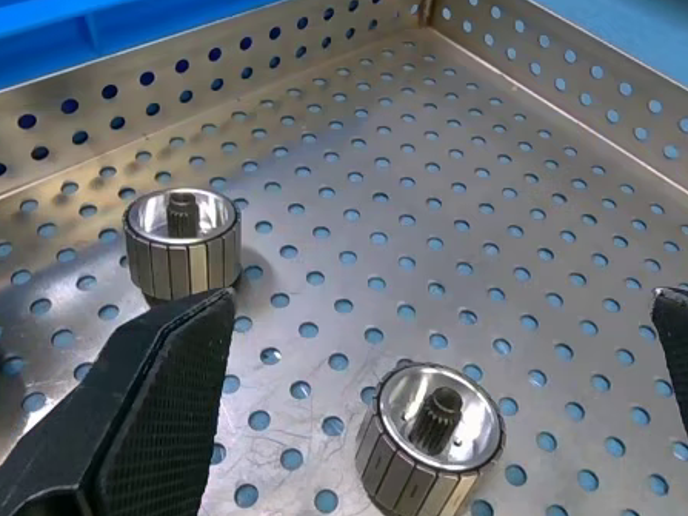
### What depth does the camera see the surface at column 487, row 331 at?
About 204 millimeters.

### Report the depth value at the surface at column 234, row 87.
About 266 millimeters.

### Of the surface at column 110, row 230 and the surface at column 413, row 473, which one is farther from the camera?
The surface at column 110, row 230.

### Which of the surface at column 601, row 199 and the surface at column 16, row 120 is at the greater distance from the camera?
The surface at column 601, row 199.

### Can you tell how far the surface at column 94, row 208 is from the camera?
About 226 millimeters.

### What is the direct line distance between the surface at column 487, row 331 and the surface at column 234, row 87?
About 152 millimeters.

